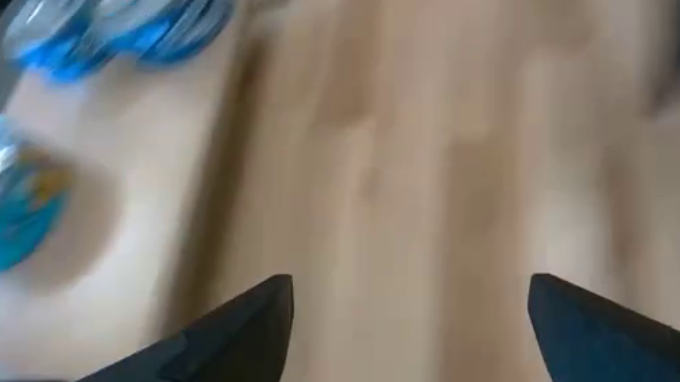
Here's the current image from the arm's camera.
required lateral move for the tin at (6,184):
left
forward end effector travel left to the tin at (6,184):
0.120 metres
